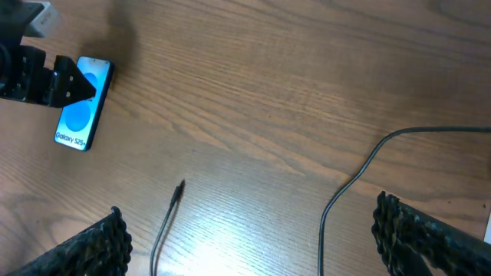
**Question:** how far left-right is the phone relative to the hand
Give it in inches.
**Answer:** Left by 11 in

**Question:** find the forward offset of the phone from the fingertips along the tool axis
Give it in inches.
**Answer:** 12 in

